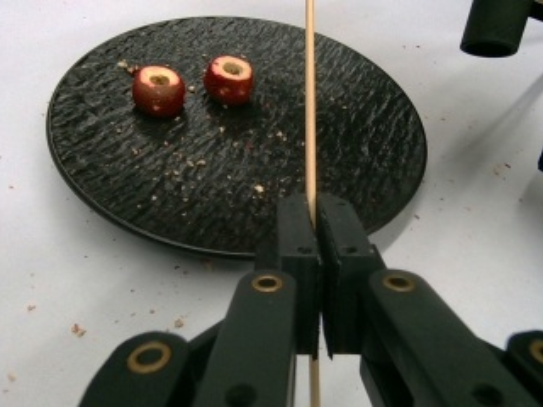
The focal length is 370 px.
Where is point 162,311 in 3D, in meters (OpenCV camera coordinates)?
(-0.045, 0.044, 0.152)

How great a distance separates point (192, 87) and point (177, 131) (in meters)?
0.043

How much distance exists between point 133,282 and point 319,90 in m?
0.170

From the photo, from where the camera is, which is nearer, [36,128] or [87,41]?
[36,128]

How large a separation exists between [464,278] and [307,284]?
135mm

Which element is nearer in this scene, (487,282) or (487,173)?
(487,282)

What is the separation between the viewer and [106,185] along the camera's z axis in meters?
0.164

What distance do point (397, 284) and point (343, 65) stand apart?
22.2cm

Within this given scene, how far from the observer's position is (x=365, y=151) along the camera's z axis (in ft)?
0.695

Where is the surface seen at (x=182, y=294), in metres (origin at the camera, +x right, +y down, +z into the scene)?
(-0.038, 0.039, 0.158)

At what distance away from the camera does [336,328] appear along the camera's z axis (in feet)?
0.256

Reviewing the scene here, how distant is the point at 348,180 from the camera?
0.194 m

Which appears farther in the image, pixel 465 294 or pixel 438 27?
pixel 438 27

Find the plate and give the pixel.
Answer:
(194,189)

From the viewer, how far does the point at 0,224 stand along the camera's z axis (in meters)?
0.168

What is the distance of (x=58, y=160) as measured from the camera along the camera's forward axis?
0.545 ft

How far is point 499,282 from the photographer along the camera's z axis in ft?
0.595

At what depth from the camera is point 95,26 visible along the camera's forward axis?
0.286 meters

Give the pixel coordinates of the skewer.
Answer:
(307, 102)
